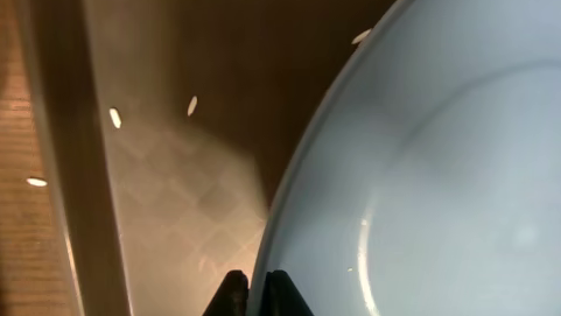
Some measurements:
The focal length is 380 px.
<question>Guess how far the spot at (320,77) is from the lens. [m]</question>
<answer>0.128</answer>
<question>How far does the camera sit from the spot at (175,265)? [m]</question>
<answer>0.142</answer>
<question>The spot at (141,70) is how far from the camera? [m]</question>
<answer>0.123</answer>
